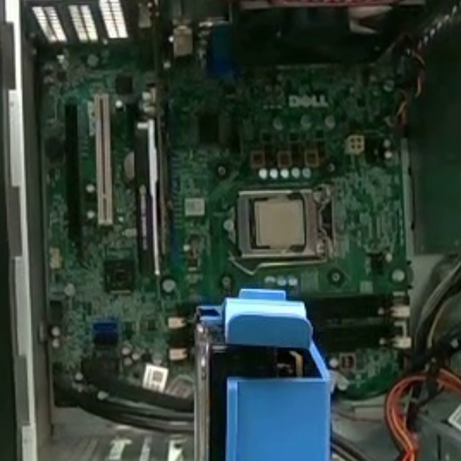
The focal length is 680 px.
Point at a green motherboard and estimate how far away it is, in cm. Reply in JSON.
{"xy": [252, 191], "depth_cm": 45.9}
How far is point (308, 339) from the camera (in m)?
0.13
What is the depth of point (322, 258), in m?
0.46
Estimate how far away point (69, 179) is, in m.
0.45
